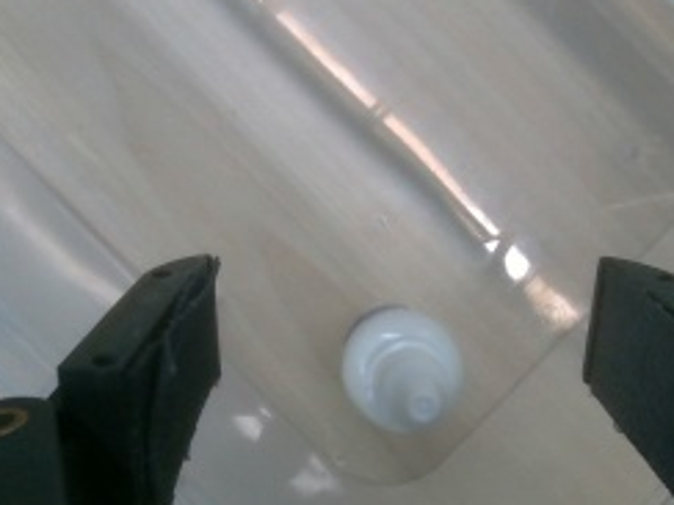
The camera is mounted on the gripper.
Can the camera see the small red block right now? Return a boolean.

false

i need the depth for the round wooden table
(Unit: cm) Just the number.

not found

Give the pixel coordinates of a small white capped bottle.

(399, 371)

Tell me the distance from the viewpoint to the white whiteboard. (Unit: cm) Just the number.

white whiteboard not visible

